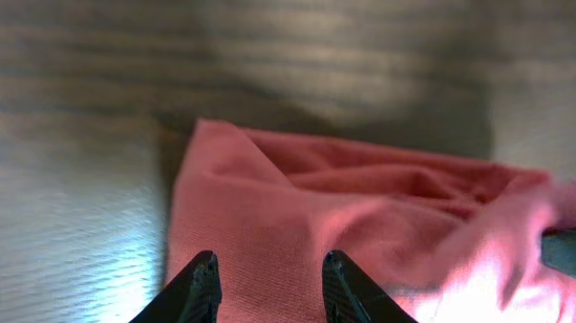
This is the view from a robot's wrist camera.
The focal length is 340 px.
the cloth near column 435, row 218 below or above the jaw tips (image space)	above
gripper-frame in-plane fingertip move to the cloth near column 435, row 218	8 cm right, 3 cm down
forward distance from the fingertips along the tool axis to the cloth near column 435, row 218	6 cm
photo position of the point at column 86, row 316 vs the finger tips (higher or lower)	lower
